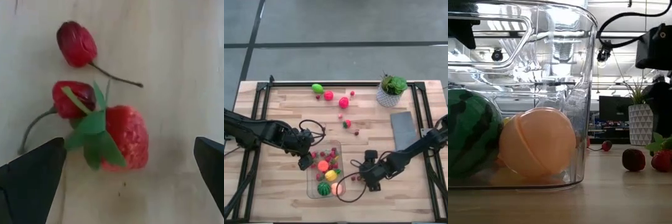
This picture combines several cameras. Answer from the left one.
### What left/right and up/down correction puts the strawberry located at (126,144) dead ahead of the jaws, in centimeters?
left 0.6 cm, up 1.2 cm

